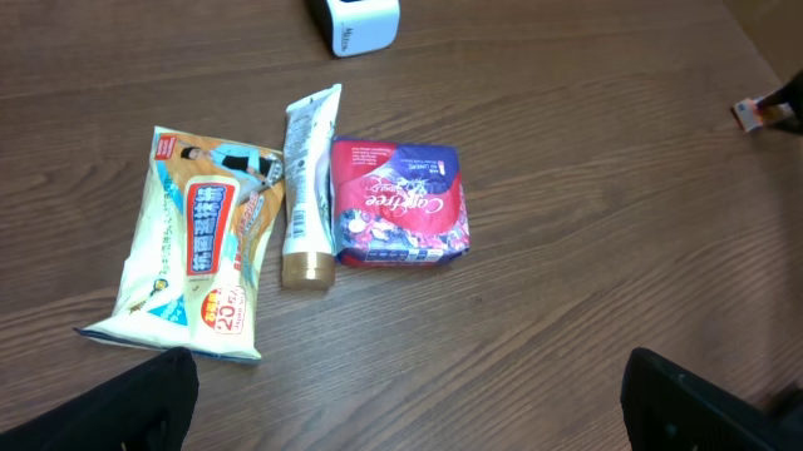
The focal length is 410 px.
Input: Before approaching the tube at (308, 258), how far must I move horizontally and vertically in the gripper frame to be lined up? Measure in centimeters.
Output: 8.3 left, then 11.1 down
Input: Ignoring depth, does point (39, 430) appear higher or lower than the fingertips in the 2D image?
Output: lower
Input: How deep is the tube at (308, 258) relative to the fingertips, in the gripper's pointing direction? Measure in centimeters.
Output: 23.8
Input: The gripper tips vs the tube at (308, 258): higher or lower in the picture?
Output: lower
